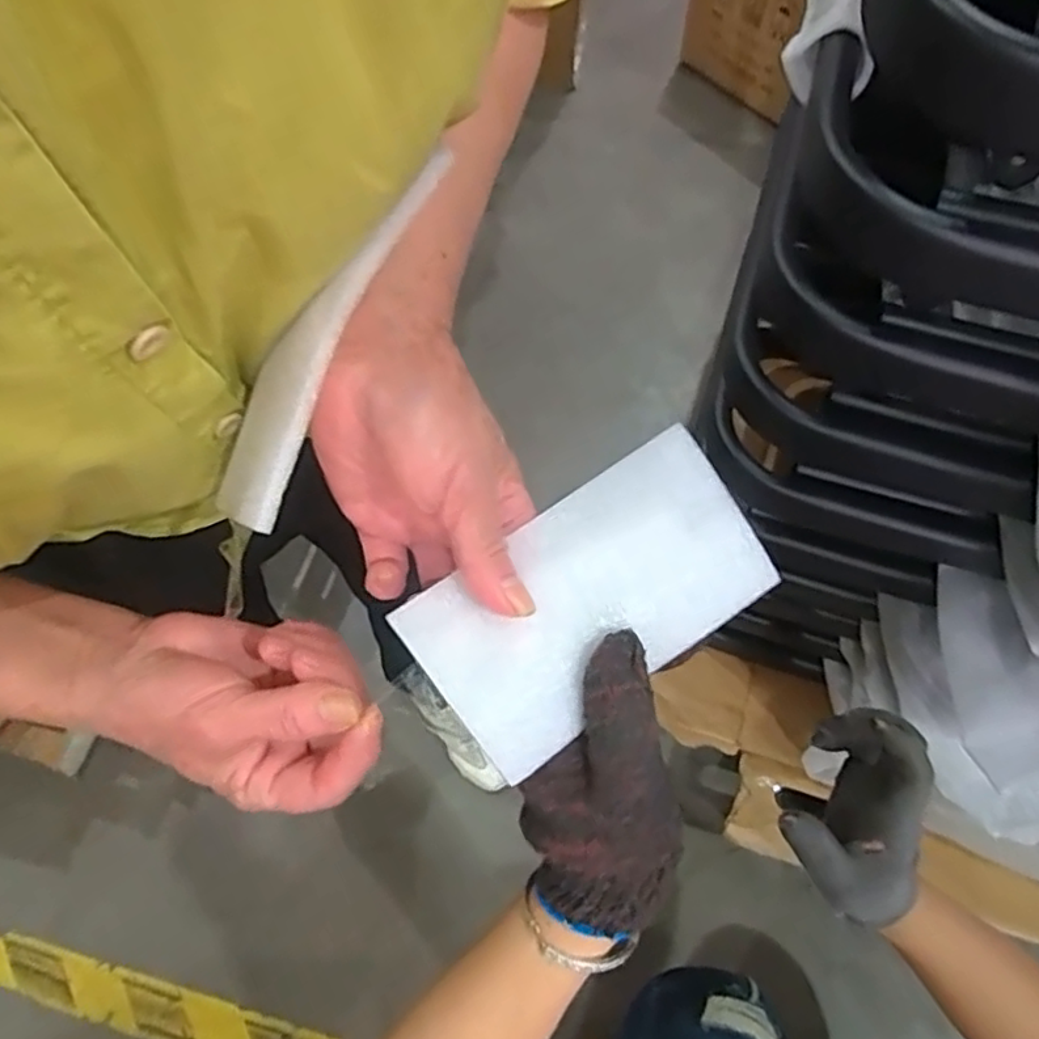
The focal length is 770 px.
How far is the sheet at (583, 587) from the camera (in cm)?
30.2
